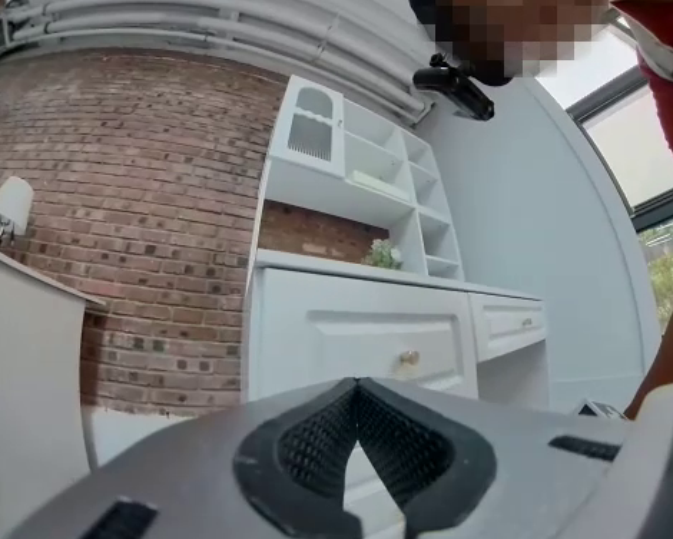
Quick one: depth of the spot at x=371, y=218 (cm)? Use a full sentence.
From the lens, the spot at x=371, y=218 is about 111.5cm away.
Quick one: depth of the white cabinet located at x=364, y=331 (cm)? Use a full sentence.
From the lens, the white cabinet located at x=364, y=331 is about 27.4cm away.
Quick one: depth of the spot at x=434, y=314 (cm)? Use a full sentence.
From the lens, the spot at x=434, y=314 is about 33.6cm away.
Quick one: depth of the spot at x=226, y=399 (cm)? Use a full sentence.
From the lens, the spot at x=226, y=399 is about 69.6cm away.
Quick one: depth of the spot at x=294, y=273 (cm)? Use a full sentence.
From the lens, the spot at x=294, y=273 is about 25.5cm away.
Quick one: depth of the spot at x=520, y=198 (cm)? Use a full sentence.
From the lens, the spot at x=520, y=198 is about 100.8cm away.
